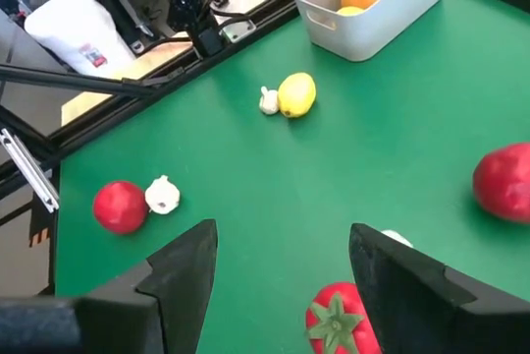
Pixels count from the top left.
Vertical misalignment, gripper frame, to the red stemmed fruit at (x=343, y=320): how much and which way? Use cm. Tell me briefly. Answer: Jog 12.6 cm down.
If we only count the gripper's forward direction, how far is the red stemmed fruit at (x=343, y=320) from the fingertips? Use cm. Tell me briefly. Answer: About 8.9 cm along the axis.
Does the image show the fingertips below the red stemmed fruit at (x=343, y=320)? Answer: No.
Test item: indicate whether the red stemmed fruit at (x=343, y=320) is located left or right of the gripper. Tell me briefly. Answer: Hmm, right.
